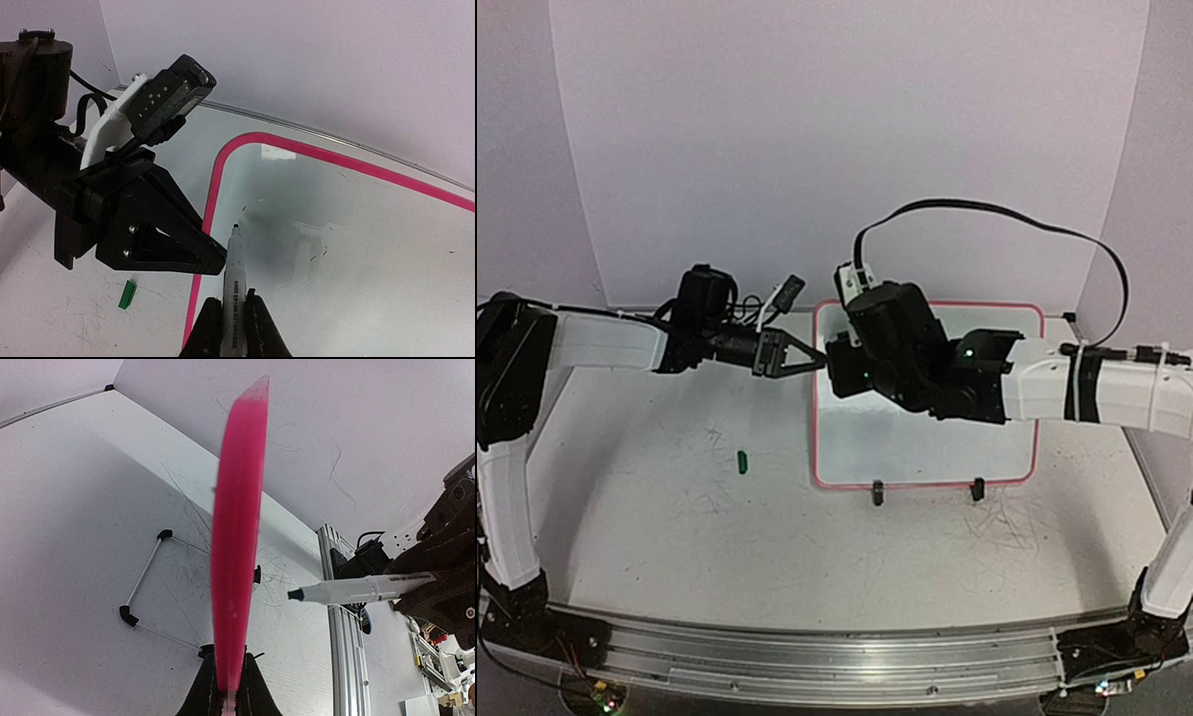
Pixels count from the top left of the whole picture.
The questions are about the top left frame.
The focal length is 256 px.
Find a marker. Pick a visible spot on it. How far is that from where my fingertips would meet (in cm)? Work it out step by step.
Where the fingertips would meet: at (237, 306), depth ≈ 9.4 cm
Marker: at (234, 268), depth ≈ 10.9 cm
Forward = object depth − fingertip depth = 10.9 − 9.4 = 1.5 cm
Right of the fingertips ≈ -0.1 cm
Down from the fingertips ≈ -1.1 cm
Total distance = √(forward² + right² + down²) = √(1.5² + (-0.1)² + (-1.1)²) = 1.9 cm
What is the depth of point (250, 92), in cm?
56.0
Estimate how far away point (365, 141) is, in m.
0.515
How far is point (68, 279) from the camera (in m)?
0.325
